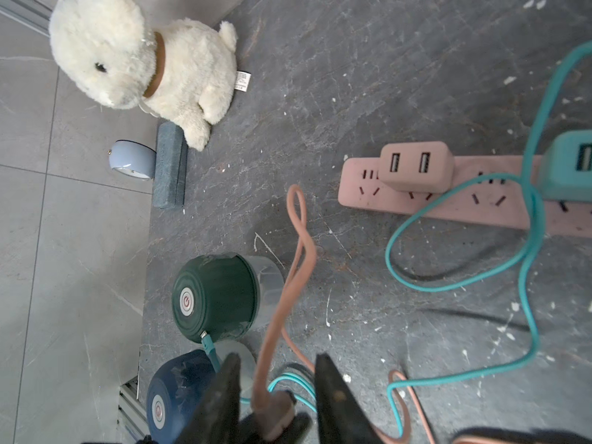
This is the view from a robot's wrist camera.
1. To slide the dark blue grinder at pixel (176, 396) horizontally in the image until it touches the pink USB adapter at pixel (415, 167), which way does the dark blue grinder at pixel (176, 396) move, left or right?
right
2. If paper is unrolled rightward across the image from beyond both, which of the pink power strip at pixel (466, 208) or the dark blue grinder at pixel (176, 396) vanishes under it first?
the dark blue grinder
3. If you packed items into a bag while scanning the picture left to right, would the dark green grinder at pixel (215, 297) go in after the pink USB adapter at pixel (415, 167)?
no
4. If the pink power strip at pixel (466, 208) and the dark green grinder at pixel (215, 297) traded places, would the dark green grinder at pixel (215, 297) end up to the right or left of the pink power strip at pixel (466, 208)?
right
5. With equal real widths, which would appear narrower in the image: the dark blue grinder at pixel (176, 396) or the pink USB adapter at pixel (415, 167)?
the dark blue grinder
